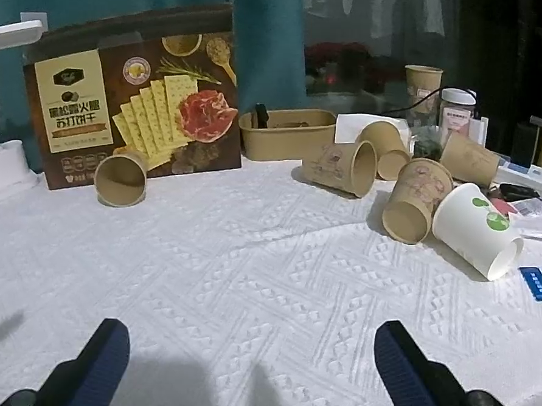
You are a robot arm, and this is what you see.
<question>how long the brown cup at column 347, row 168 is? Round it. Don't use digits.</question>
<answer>ten centimetres</answer>
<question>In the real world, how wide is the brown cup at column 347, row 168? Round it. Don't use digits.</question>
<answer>six centimetres</answer>
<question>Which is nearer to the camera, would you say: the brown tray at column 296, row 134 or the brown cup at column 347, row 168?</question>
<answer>the brown cup</answer>
